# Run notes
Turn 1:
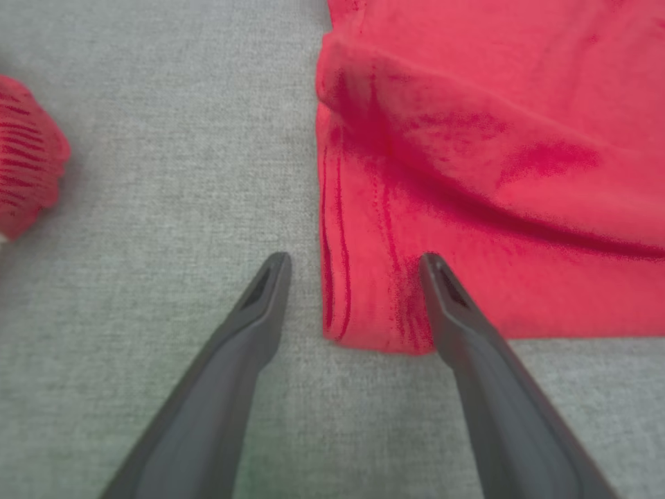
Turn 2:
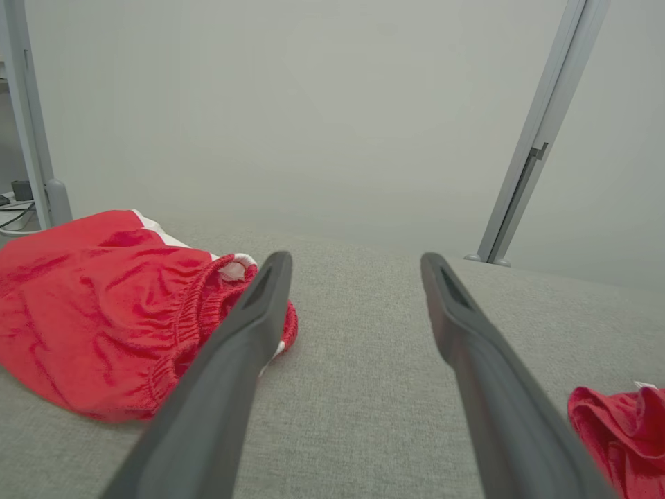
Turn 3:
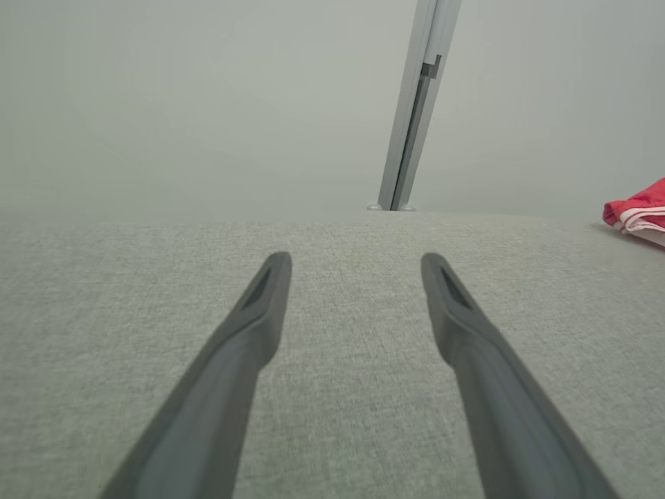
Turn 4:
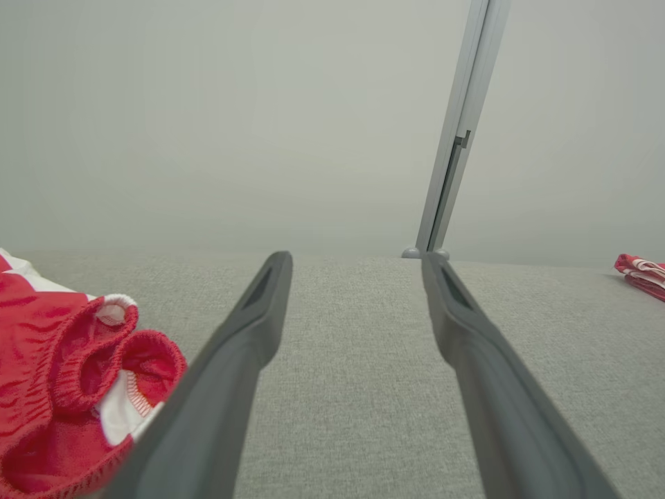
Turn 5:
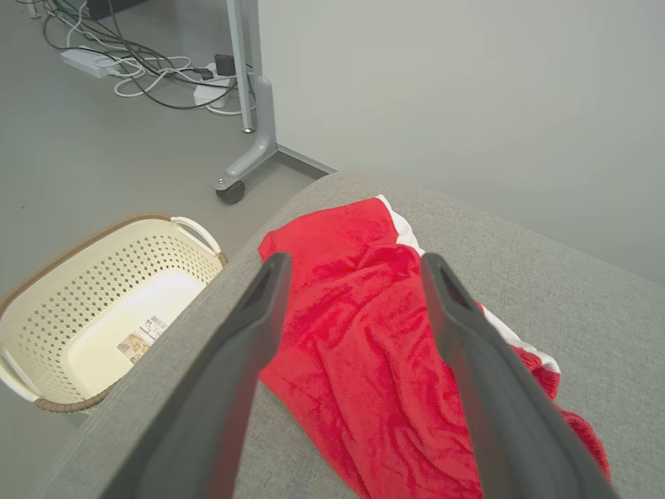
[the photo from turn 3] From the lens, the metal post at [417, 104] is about 56.0 centimeters away.
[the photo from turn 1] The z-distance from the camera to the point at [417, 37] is 14.7 centimeters.
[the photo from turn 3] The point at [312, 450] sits 11.9 centimeters from the camera.
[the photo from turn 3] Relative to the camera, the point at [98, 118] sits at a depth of 48.9 centimeters.
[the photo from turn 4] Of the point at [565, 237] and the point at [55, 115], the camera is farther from the point at [565, 237].
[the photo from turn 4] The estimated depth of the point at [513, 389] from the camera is 6.0 centimeters.
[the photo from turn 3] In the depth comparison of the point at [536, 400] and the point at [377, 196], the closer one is the point at [536, 400].
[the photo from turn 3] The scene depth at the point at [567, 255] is 26.5 centimeters.
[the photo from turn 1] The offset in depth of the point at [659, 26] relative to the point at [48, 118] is 5.1 centimeters.
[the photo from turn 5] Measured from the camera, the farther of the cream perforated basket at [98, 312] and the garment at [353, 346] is the cream perforated basket.
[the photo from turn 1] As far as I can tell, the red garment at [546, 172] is 11.3 centimeters from the camera.
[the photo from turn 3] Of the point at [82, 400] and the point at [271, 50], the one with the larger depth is the point at [271, 50].
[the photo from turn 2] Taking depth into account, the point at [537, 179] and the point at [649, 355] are 44.6 centimeters apart.
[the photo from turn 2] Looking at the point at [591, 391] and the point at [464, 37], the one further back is the point at [464, 37].
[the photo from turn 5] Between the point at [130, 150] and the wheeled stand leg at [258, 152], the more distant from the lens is the point at [130, 150].
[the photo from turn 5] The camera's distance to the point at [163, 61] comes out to 129.9 centimeters.
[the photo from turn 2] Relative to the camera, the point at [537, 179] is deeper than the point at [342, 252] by 22.8 centimeters.
